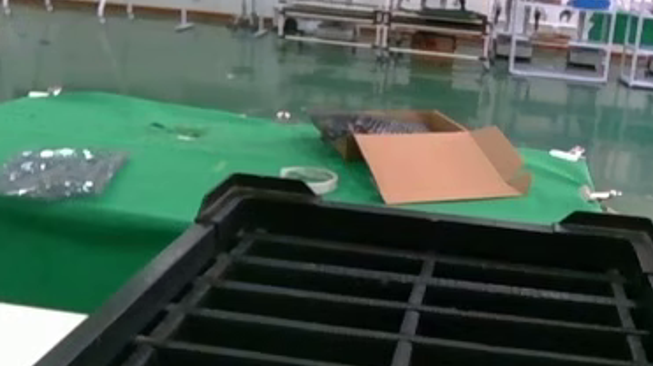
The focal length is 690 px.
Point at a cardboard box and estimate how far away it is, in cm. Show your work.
Position in the image: (447, 162)
Endpoints: (345, 157), (520, 157)
Span in pixels = 520 - 345 = 175 px
Physical span ≈ 26.8 cm
Distance = focal length × physical span / span in pixels = 690 × 26.8 / 175 = 105.7 cm
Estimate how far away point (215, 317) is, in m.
0.41
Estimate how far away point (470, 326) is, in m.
0.44
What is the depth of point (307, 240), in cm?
52.9
